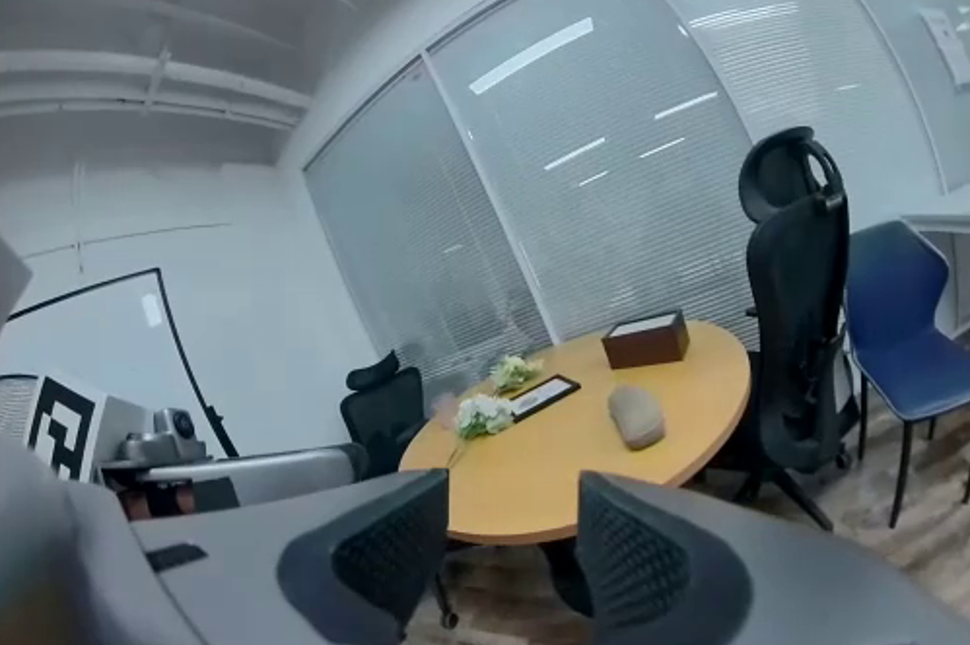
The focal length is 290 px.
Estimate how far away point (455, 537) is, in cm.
42.6
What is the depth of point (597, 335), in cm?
119.7
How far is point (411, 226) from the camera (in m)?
1.456
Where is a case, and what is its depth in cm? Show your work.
Location: (636, 414)
Edges: (614, 425), (658, 403)
Size in the image = √((658 − 614)² + (425 − 403)²) = 49 px
Physical size ≈ 8.3 cm
Depth = focal length × physical size / size in the image = 290 × 8.3 / 49 = 49.1 cm
